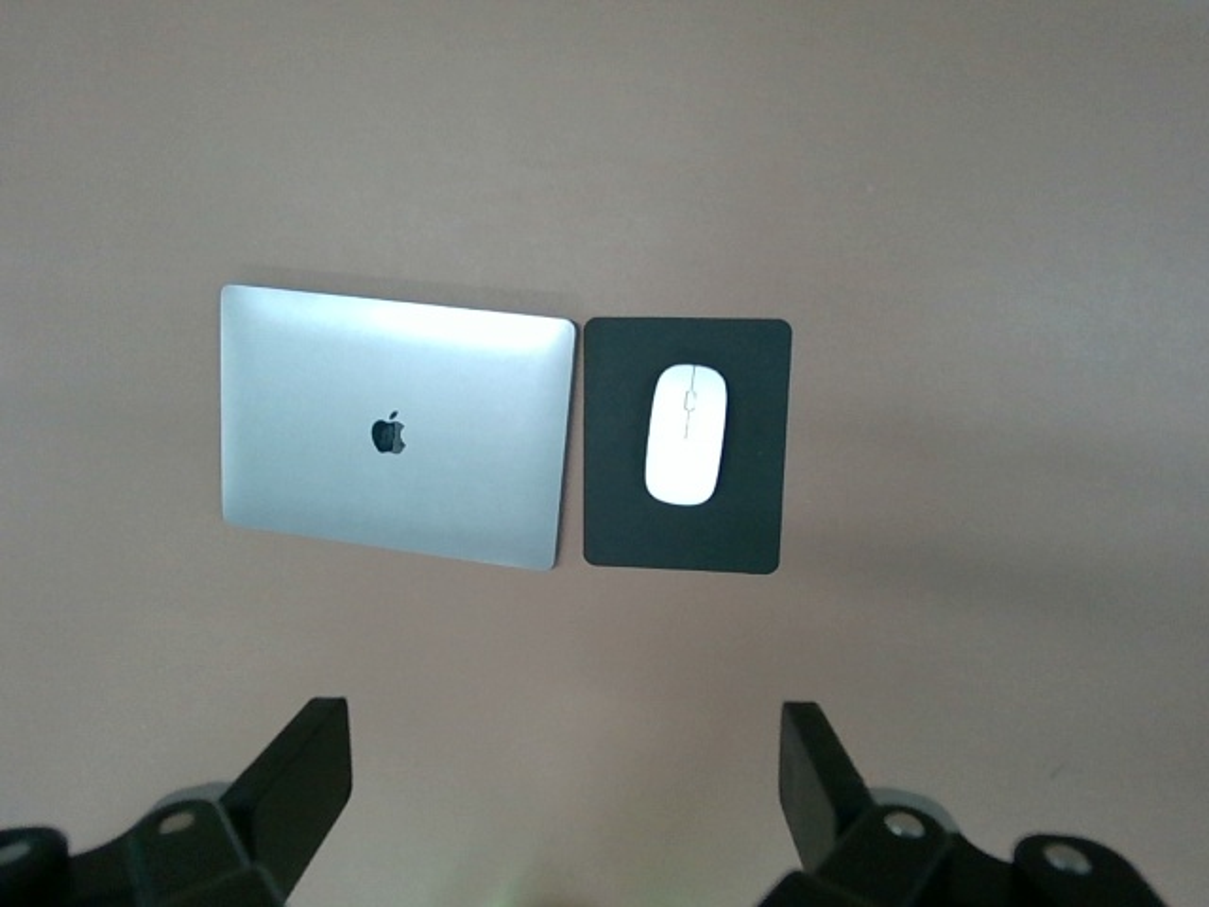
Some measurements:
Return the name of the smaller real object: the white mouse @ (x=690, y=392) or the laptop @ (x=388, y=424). The white mouse
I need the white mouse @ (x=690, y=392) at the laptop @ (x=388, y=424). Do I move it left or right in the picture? Left
